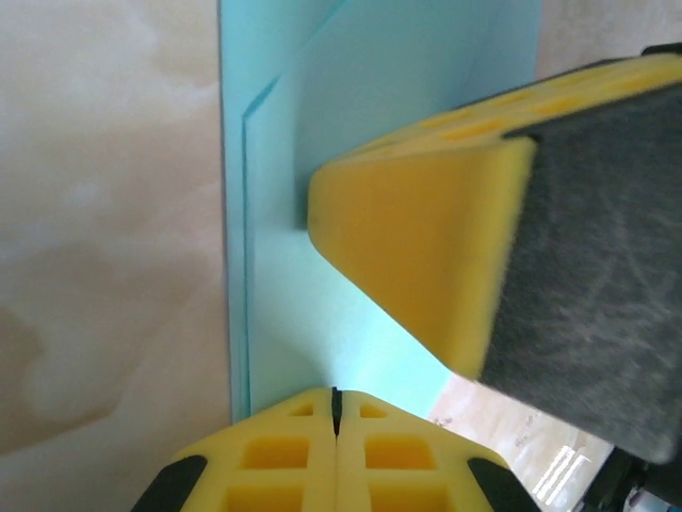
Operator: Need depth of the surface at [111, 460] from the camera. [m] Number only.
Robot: 0.07
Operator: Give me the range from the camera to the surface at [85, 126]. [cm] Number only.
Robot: 6
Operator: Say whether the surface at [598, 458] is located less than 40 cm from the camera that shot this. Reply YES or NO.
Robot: YES
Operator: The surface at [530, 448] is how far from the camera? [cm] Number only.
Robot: 20
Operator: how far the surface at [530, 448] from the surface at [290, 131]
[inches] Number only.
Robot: 8
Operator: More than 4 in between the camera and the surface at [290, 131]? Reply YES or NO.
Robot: NO
